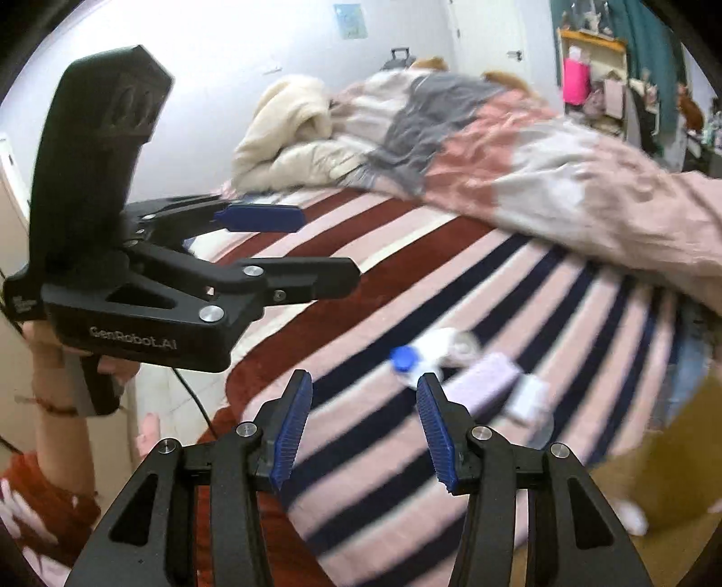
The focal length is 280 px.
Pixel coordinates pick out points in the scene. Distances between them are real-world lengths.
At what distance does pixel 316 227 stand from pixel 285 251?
0.082m

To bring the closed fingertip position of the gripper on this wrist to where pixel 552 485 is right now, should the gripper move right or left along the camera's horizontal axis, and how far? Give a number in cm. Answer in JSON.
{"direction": "right", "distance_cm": 5.0}

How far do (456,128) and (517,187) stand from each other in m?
0.215

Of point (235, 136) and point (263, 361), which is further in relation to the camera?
point (235, 136)

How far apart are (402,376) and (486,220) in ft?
1.078

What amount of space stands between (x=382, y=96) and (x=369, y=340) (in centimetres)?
63.8

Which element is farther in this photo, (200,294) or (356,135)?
(356,135)

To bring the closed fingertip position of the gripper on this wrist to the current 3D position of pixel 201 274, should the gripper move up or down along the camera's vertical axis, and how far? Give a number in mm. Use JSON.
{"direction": "up", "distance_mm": 49}

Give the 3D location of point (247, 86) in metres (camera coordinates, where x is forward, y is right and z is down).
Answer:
(1.426, -0.825, -1.619)

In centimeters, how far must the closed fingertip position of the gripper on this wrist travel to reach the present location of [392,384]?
17.4

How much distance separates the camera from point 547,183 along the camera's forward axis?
1.132 feet

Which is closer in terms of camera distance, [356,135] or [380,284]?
[380,284]

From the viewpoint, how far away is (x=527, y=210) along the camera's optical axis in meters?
0.379

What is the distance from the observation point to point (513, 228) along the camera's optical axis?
413 mm

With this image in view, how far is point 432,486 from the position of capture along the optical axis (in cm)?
21.3

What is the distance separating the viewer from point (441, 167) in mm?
477

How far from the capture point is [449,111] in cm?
50.5

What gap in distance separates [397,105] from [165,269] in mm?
699

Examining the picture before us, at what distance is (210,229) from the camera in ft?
0.522

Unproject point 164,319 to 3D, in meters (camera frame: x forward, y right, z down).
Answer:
(0.074, -0.063, 0.004)

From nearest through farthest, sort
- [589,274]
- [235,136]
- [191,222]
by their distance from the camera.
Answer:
1. [191,222]
2. [589,274]
3. [235,136]

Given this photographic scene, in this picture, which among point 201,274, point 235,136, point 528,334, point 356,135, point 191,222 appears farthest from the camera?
point 235,136

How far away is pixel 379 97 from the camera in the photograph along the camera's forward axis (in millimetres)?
575

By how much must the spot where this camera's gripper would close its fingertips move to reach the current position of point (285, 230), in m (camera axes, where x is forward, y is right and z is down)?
(0.061, -0.055, -0.092)

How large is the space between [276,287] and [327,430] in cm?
21.1

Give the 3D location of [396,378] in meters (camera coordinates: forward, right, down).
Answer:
(0.297, 0.040, 0.078)

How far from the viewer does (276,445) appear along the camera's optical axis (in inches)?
2.79
